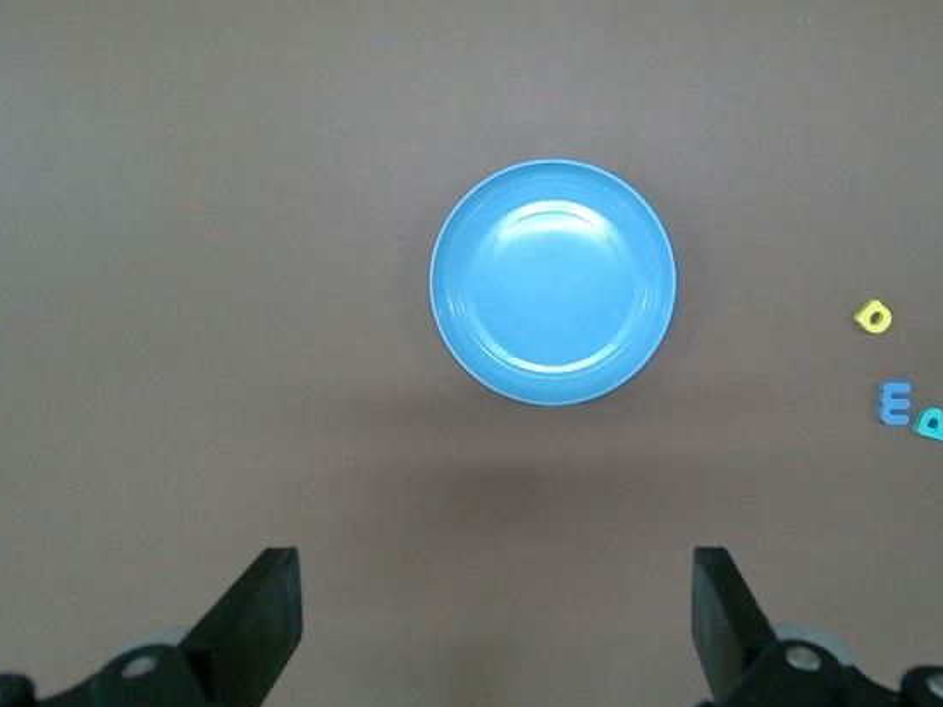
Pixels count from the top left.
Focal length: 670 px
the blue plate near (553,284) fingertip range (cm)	40
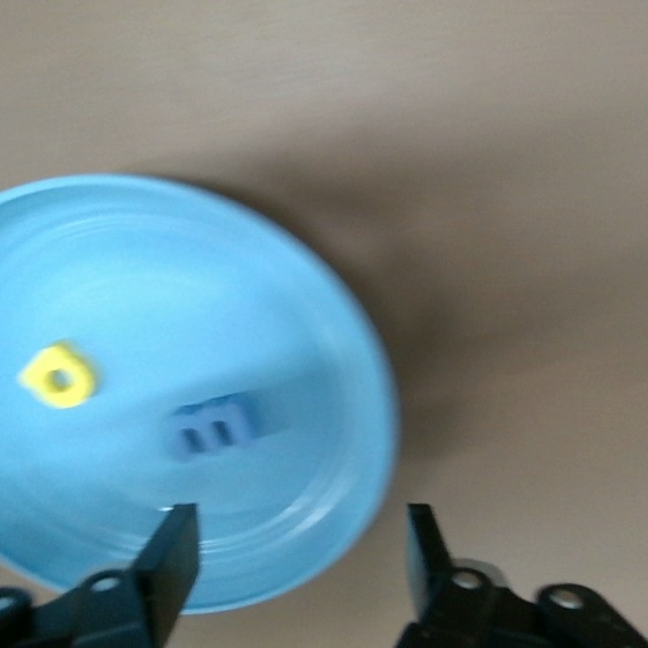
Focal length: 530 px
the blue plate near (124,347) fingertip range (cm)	11
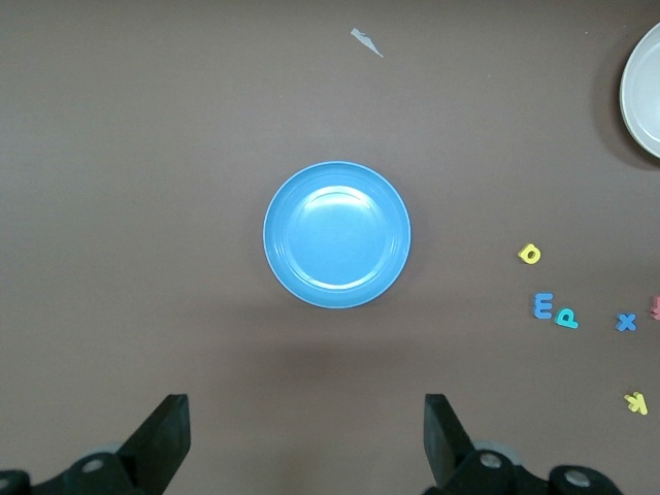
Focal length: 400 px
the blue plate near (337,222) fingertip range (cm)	40
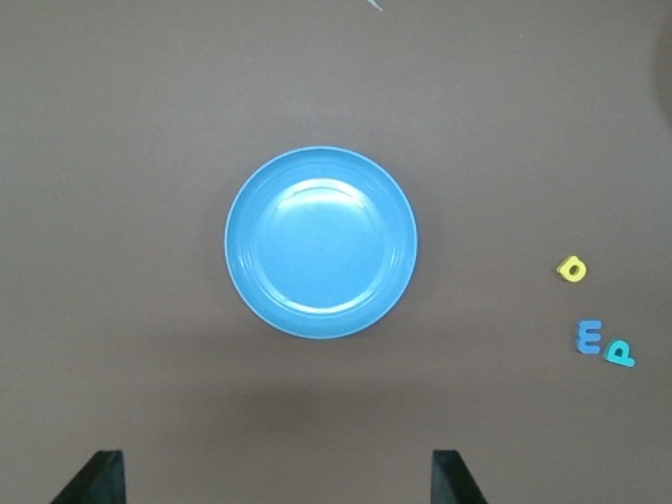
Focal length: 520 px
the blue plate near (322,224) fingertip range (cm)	40
